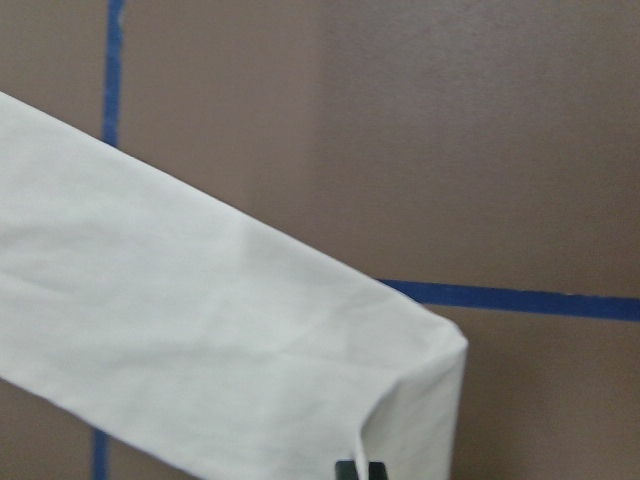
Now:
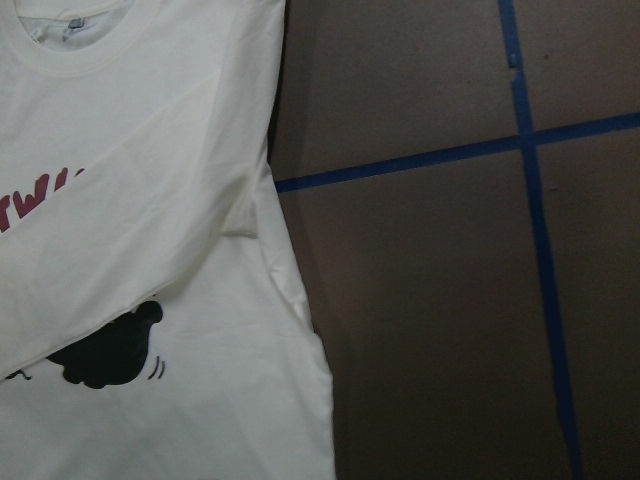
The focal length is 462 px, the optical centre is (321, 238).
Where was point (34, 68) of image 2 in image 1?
out of view
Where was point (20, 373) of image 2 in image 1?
out of view
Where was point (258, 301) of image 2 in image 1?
out of view
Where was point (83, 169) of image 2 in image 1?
out of view
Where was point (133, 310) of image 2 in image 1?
out of view
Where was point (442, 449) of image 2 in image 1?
out of view
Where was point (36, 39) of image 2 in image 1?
out of view
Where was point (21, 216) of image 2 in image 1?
out of view
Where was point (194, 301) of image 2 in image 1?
out of view
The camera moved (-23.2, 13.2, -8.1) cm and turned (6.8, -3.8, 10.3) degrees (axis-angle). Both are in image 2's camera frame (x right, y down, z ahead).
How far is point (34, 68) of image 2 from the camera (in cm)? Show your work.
In image 1: out of view, so can't triangulate
Estimated depth ≈ 46.4 cm
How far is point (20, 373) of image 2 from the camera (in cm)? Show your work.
In image 1: out of view, so can't triangulate
Estimated depth ≈ 43.8 cm
